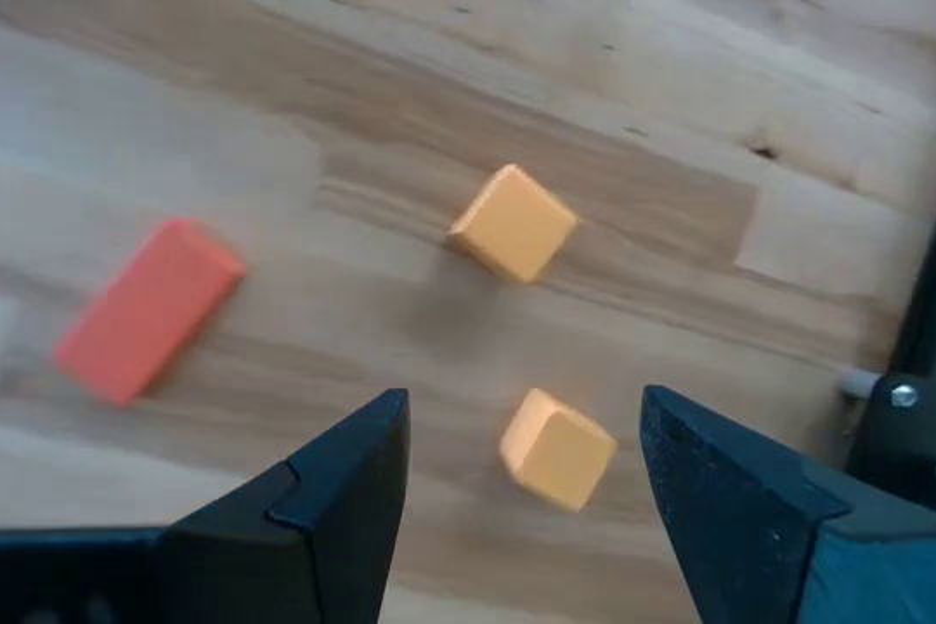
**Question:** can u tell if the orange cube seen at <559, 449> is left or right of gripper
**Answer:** Right, no doubt.

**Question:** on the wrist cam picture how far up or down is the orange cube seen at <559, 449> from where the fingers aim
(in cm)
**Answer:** Roughly 6.2cm down.

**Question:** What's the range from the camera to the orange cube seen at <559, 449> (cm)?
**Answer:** About 20.4cm from the camera.

